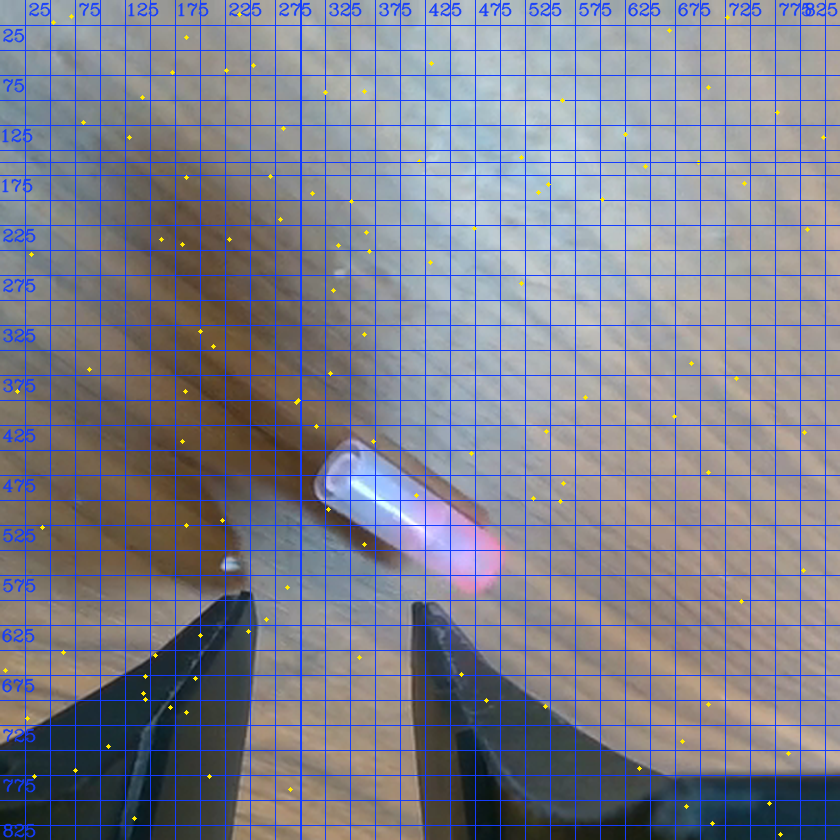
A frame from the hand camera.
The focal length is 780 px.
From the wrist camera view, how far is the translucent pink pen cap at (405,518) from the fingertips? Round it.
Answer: 2 centimeters
